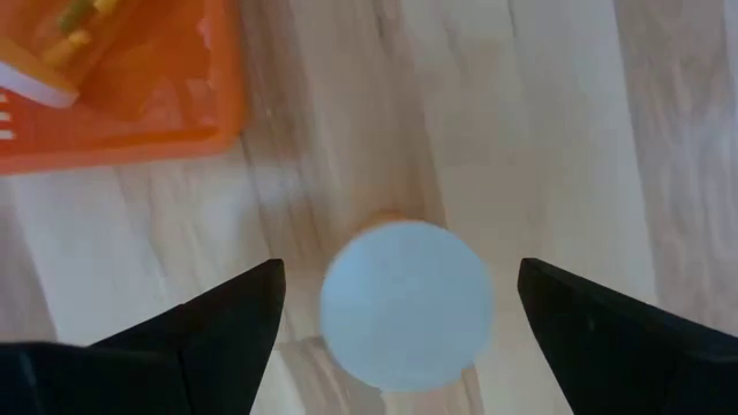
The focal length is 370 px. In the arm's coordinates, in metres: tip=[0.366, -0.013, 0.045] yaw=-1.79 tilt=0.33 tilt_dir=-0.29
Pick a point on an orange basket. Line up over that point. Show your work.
Orange basket: pixel (159, 107)
Spot straight below the gripper: (406, 275)
Error right in the image: about -0.095 m
Error up in the image: about 0.060 m
Image right, in the arm's axes = (cos(yaw), sin(yaw)) = (cos(-1.79), sin(-1.79)) = (-0.217, -0.976)
Image up, in the arm's axes = (-sin(yaw), cos(yaw)) = (0.976, -0.217)
Move = error right * image right + error up * image up = -0.095 * (-0.217, -0.976) + 0.060 * (0.976, -0.217) = (0.079, 0.080) m
Target = tip + move = (0.366, -0.013) + (0.079, 0.080) = (0.445, 0.067) m
Length of the move = sqrt(0.079^2 + 0.080^2) = 0.112 m
Lined up before the move (within 0.02 m)? 0.112 >= 0.02, so no
